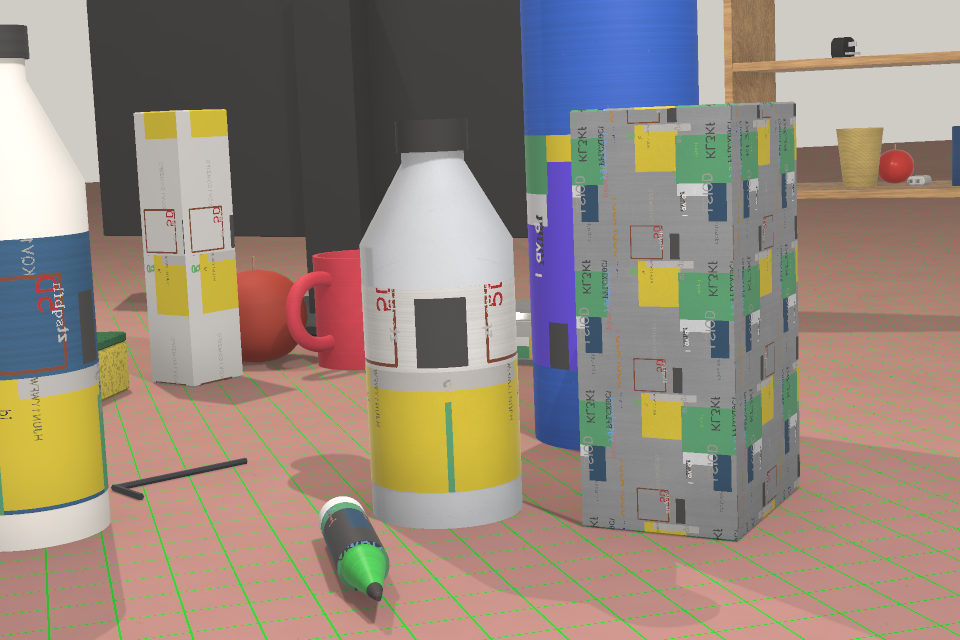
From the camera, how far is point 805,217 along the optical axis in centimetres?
218.9

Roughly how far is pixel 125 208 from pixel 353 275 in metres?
0.436

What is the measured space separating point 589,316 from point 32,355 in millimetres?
221

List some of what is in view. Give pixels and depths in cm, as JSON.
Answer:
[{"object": "box", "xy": [188, 246], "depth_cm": 94.4}, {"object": "bottle", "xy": [440, 341], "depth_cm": 58.9}]

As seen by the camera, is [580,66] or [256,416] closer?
[580,66]

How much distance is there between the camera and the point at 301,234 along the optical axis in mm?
1252

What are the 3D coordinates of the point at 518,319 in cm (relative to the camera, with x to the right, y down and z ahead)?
(2.6, 0.0, 98.3)

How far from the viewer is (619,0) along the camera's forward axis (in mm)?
694

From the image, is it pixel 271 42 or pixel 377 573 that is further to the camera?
pixel 271 42

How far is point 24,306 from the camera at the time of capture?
0.583 metres

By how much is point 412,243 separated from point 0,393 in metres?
0.173

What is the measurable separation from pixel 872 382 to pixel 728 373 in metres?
0.349

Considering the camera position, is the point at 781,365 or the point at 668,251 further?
the point at 781,365

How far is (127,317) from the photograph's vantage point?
1328 millimetres

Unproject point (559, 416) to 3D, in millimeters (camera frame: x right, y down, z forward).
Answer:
(40, 48, 736)

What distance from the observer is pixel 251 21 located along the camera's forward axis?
124.7 centimetres

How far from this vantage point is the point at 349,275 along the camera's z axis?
986 mm

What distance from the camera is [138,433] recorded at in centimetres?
81.5
